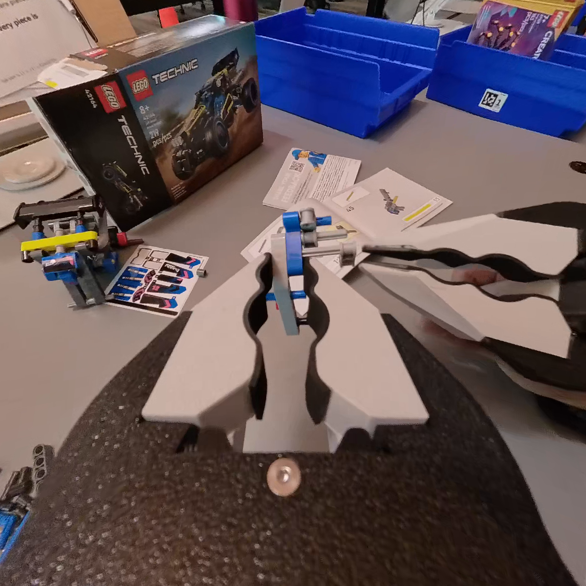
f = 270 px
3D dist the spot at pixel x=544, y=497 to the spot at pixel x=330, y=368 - 219 mm.
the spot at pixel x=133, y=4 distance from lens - 1280 mm.
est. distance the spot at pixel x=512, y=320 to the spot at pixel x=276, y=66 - 515 mm.
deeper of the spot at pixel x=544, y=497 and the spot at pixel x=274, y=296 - The spot at pixel x=544, y=497.
